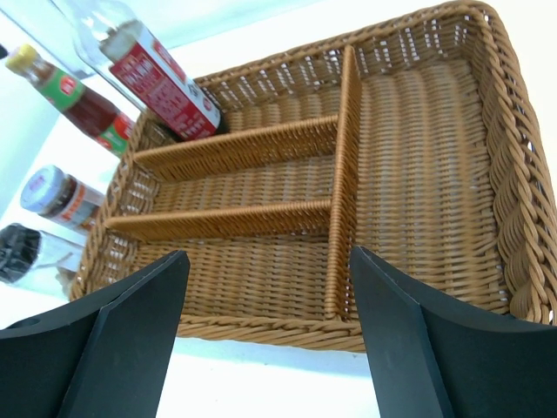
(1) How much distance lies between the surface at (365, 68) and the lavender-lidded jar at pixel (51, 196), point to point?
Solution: Just about 37.8 centimeters.
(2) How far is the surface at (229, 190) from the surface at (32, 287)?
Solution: Looks like 23.5 centimeters.
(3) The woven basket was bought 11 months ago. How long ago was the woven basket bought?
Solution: 11 months ago.
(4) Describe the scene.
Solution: A brown woven basket with divided compartments sits on a white surface. A clear bottle with a red label leans into one of its compartments, while a sauce bottle, a jar and a dark-topped clear container are along its left side. Two dark gripper fingers reach in from the bottom of the view.
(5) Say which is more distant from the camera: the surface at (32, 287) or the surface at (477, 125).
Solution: The surface at (32, 287), I'd say.
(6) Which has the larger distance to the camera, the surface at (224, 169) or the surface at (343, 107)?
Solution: It's the surface at (224, 169).
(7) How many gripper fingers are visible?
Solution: Two.
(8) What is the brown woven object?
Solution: It is a wicker basket divided into compartments.
